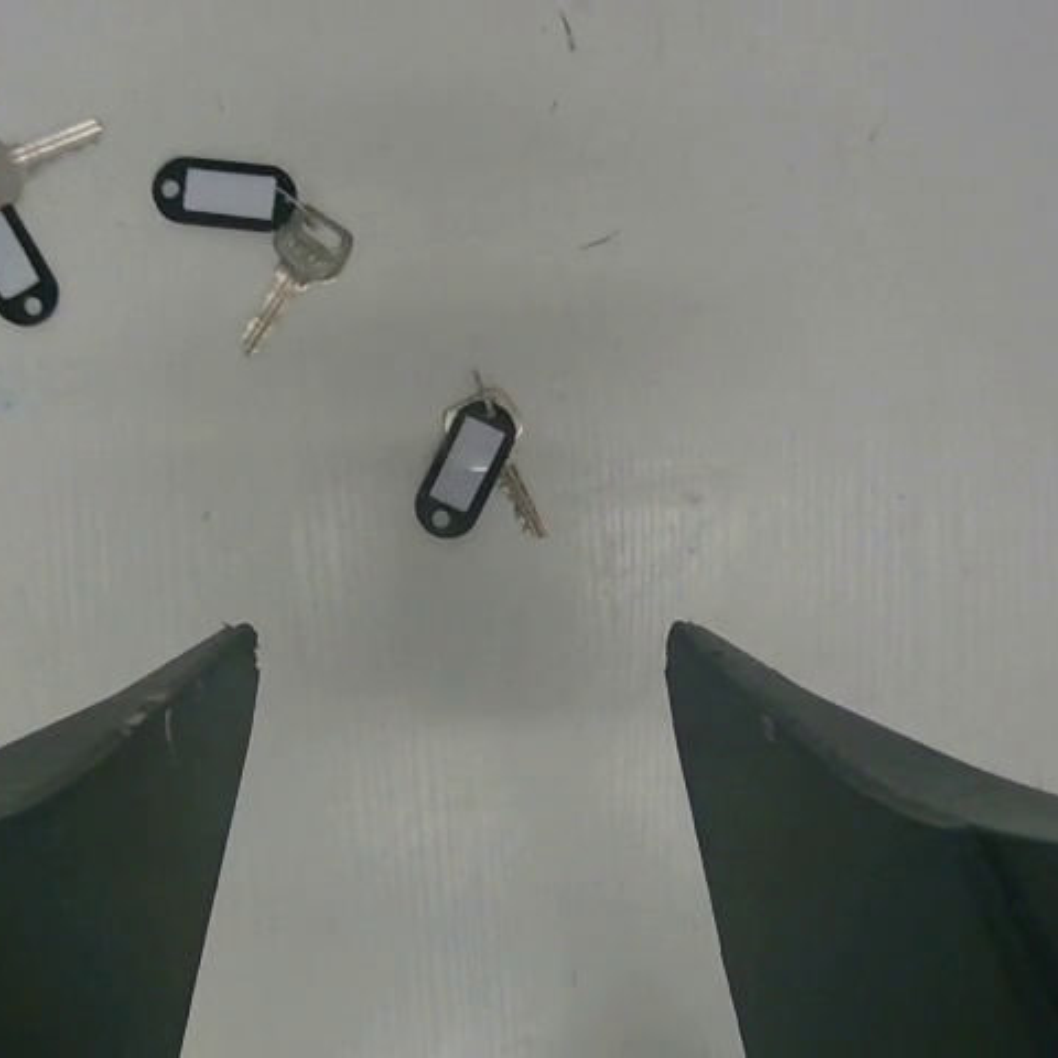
Width of the black-tagged key seen at (203, 192) please. 22 millimeters.
I need the length of the black-tagged key seen at (203, 192). 48 millimeters.
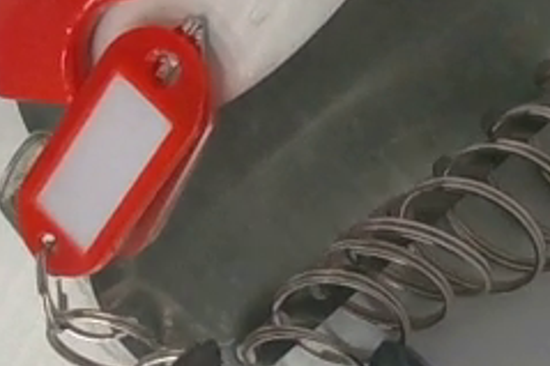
Width of the red-tagged key seen at (97, 194) please. 23 millimeters.
